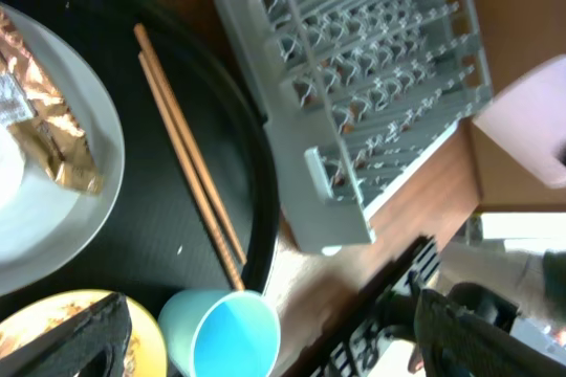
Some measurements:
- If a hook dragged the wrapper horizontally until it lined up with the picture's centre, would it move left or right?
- right
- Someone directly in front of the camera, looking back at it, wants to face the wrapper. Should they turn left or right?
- right
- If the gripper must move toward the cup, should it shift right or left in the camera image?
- left
